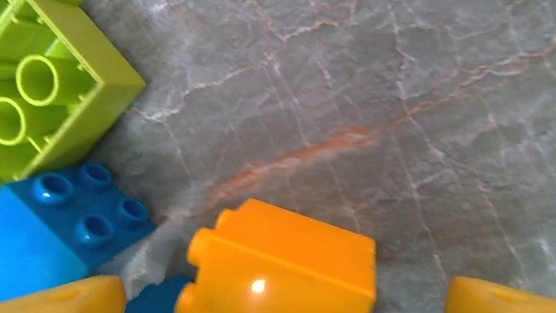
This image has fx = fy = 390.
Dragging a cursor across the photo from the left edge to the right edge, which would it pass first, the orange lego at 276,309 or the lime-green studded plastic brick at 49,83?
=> the lime-green studded plastic brick
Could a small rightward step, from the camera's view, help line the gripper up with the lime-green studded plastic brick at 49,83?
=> no
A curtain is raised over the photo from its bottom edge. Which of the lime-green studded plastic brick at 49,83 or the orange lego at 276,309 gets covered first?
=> the orange lego
